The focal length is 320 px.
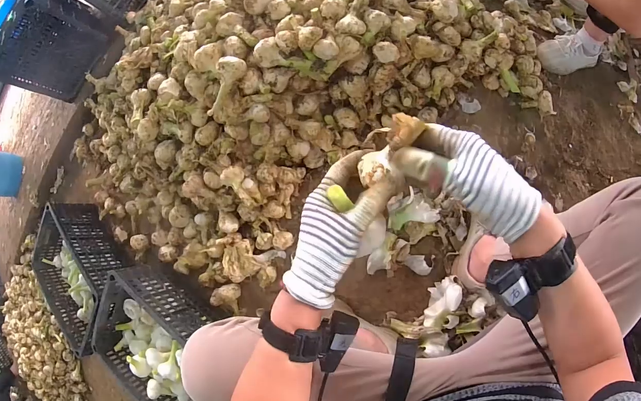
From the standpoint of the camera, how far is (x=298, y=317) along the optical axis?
0.952 feet

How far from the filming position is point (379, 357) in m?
0.414

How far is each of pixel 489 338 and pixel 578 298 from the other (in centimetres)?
20.2

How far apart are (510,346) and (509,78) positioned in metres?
0.571

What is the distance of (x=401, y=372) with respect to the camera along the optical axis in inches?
14.72

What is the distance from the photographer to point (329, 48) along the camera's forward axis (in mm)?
516

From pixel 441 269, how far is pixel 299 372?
466mm

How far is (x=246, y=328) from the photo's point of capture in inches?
14.61

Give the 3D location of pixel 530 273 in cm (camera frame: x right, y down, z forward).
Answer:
(19.6, 6.2, 24.2)

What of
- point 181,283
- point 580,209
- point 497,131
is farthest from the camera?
point 181,283

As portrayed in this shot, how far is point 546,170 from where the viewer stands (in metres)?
0.614

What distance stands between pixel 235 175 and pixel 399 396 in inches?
19.94

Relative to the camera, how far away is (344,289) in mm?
719

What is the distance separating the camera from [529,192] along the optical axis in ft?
0.757

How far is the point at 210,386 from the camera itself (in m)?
0.326

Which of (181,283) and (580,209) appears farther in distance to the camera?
(181,283)

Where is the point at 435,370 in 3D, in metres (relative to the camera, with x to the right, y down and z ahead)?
(0.158, 0.228, 0.365)

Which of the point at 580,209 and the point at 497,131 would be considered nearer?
the point at 580,209

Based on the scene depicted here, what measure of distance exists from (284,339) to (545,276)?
26.2 cm

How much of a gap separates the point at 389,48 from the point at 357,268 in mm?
474

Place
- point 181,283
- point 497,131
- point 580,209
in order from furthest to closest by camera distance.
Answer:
1. point 181,283
2. point 497,131
3. point 580,209

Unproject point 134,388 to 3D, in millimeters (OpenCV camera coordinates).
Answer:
(-504, 472, 618)
